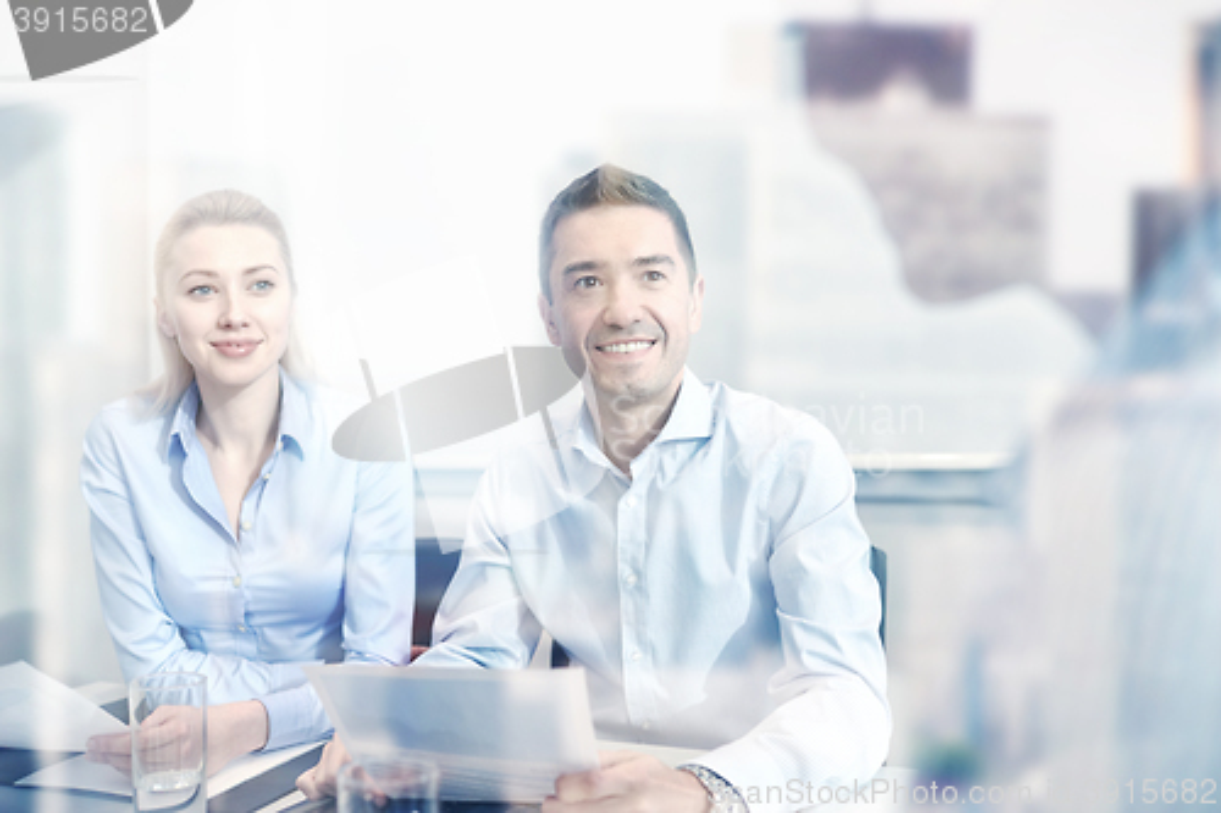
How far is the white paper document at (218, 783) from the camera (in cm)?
113.6
